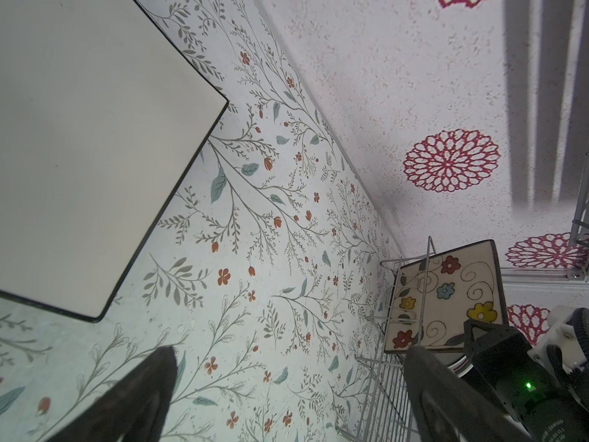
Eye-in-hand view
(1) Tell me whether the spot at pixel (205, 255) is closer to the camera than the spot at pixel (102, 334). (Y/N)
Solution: N
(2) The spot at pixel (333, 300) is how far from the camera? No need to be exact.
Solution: The spot at pixel (333, 300) appears at a camera distance of 43 cm.
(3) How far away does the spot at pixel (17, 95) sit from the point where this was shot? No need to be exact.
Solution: Relative to the camera, the spot at pixel (17, 95) sits at a depth of 15 cm.
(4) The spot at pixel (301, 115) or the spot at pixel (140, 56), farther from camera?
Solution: Of the two, the spot at pixel (301, 115) and the spot at pixel (140, 56), the farther is the spot at pixel (301, 115).
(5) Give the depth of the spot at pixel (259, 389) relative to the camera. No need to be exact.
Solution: From the viewpoint of this photo, the spot at pixel (259, 389) is 28 cm away.
